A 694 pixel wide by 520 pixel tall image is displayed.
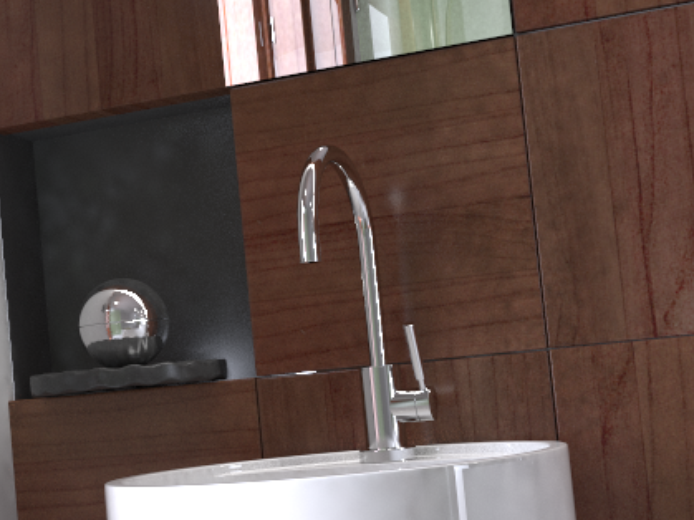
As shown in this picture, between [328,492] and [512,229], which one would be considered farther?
[512,229]

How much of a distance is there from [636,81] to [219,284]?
542mm

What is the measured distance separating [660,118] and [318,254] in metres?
0.37

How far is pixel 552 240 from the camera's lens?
148 centimetres

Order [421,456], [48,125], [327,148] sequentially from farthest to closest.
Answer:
[48,125]
[421,456]
[327,148]

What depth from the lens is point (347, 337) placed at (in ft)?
5.08

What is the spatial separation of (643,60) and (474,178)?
0.65 feet

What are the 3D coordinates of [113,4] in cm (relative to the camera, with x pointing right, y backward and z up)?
(-27, -166, 29)

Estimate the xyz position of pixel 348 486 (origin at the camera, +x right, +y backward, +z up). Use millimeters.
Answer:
(1, -1121, -173)

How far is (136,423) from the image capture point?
1623mm

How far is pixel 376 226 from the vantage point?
1.54 metres

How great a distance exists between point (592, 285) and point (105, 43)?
611 millimetres

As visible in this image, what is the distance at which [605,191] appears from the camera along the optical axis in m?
1.47

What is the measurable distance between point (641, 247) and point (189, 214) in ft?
1.82

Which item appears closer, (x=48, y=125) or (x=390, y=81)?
(x=390, y=81)

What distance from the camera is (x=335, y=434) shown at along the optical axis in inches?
60.9

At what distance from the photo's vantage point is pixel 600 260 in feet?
4.81

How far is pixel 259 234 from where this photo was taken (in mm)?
1586

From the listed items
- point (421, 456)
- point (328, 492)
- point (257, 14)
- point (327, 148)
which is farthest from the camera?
point (257, 14)

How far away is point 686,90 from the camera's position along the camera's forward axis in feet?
4.76

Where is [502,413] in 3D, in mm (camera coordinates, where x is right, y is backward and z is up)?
(155, -1491, -154)

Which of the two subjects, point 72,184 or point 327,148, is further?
point 72,184

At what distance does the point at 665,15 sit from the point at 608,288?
269mm
